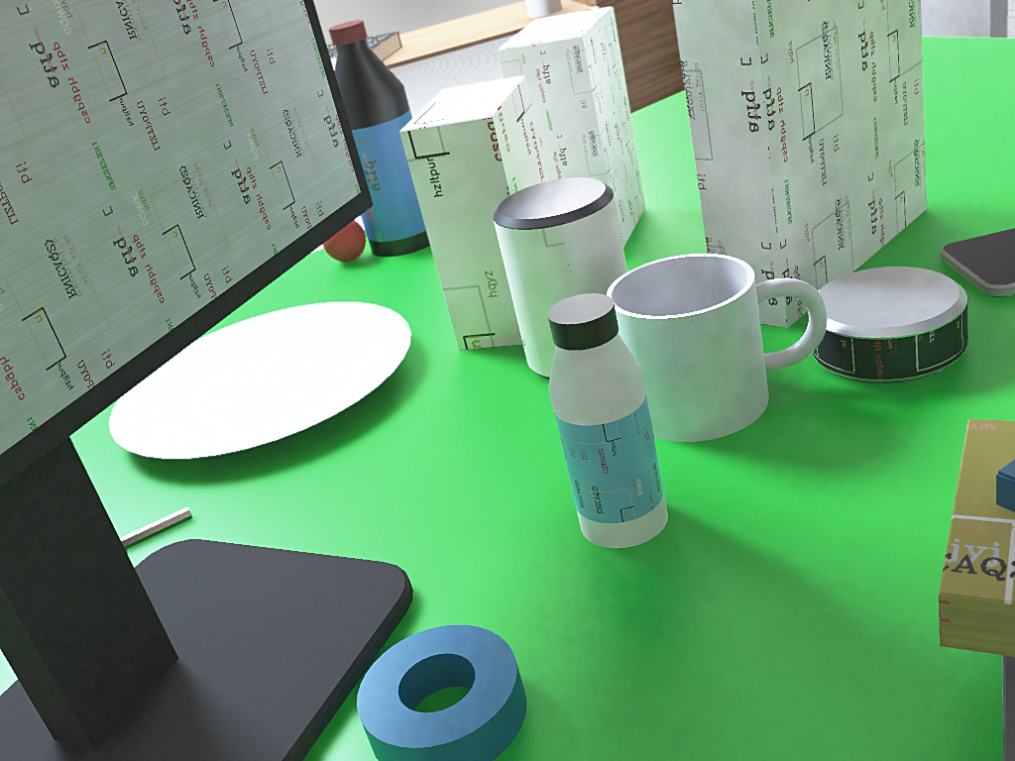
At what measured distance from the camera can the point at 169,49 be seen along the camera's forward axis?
17.93 inches

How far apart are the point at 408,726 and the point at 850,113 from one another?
47.0cm

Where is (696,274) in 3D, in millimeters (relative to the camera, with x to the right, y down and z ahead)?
(108, -61, 597)

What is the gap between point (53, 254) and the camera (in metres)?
0.404

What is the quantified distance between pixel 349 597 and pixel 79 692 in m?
0.123

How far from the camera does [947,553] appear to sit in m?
0.339

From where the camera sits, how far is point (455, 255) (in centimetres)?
68.9

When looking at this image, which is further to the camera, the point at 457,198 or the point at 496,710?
the point at 457,198

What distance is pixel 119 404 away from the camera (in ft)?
2.408

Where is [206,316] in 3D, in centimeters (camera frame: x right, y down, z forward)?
(-13.9, -3.0, 48.0)

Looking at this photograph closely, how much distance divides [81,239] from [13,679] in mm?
237

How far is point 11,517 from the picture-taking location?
1.319ft

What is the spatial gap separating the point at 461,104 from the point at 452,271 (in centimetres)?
10.9

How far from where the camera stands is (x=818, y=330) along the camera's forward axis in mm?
568

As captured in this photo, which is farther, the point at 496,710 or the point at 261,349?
the point at 261,349

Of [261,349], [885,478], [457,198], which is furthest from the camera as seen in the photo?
[261,349]

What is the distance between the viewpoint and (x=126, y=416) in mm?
718
